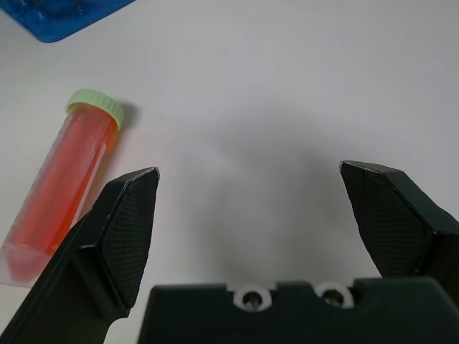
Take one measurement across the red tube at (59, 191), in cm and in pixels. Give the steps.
True span ≈ 2.9 cm
Endpoints: (34, 180), (83, 203)
Span in the image = √((83 − 34)² + (203 − 180)²) = 54 px
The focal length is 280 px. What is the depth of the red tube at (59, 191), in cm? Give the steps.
Distance = focal length × true span / span in the image = 280 × 2.9 / 54 = 15.0 cm
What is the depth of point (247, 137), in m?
0.18
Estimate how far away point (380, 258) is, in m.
0.08
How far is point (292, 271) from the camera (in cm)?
13.4
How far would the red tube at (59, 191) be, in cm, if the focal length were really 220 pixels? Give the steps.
Distance = focal length × true span / span in the image = 220 × 2.9 / 54 = 11.8 cm
